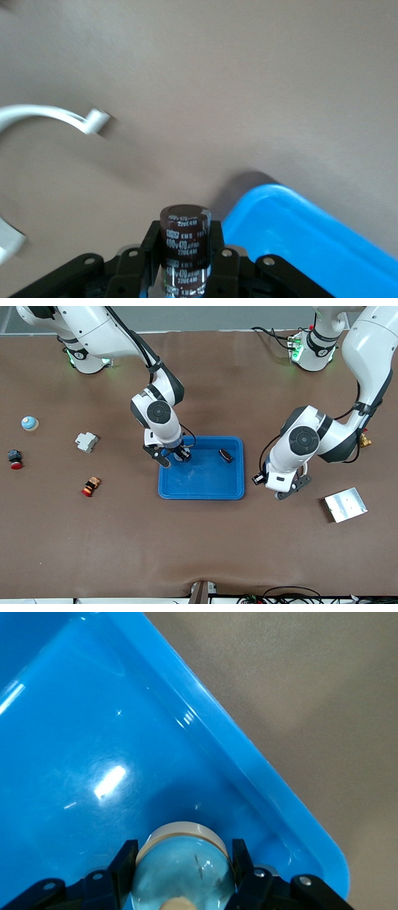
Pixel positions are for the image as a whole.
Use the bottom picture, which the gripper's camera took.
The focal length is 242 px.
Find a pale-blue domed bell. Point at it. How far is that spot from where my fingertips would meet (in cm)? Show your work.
Where the fingertips would meet: at (184, 849), depth ≈ 16.4 cm
Pale-blue domed bell: at (185, 868), depth ≈ 12.4 cm
Forward = object depth − fingertip depth = 12.4 − 16.4 = -4.0 cm
Right of the fingertips ≈ 0.3 cm
Down from the fingertips ≈ -0.4 cm
Straight-line distance = √(forward² + right² + down²) = √((-4.0)² + 0.3² + (-0.4)²) = 4.0 cm
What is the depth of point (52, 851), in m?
0.173
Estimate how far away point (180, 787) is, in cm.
16.2
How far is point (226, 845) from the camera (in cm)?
16.6
